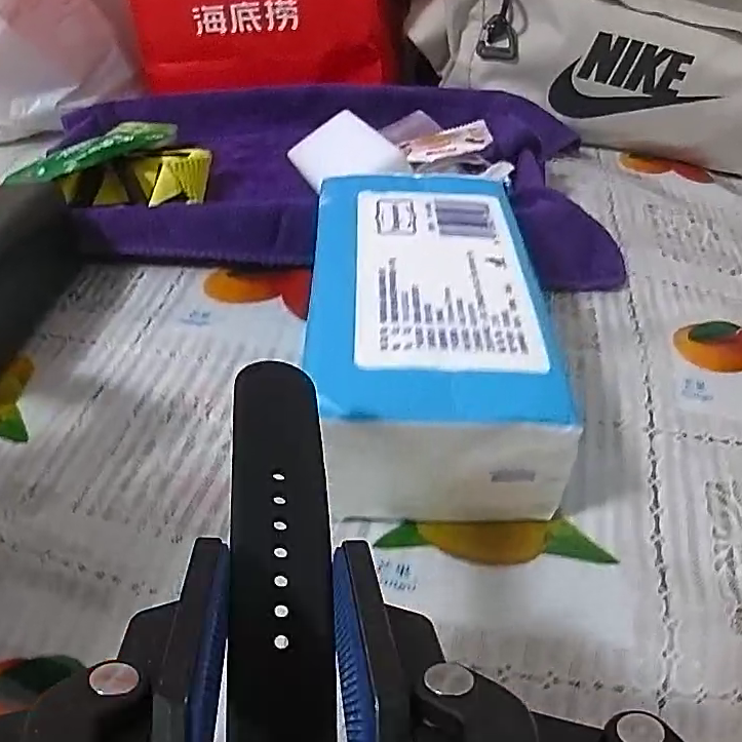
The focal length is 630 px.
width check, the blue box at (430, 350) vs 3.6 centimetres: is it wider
yes

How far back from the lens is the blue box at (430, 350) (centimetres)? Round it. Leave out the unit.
20

